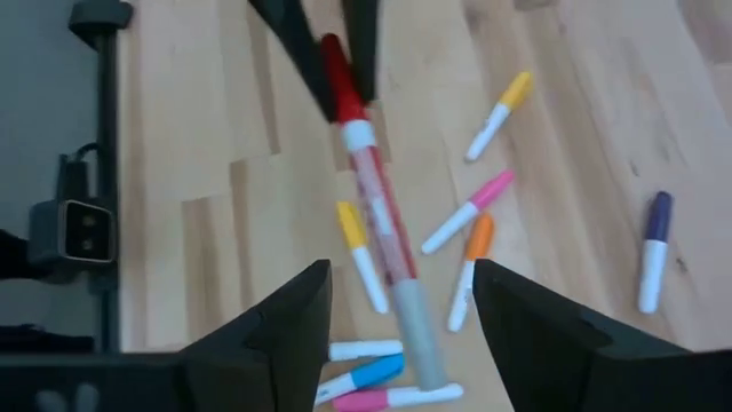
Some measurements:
From the camera's view, which side of the orange-capped marker at column 482, row 236 faces away from the blue-and-white marker at column 659, row 215, left or right, so a sideways reach there won't hit the blue-and-white marker at column 659, row 215? -> Left
Is it false or true that the blue-and-white marker at column 659, row 215 lies on the side of the orange-capped marker at column 482, row 236 opposite the left? -> True
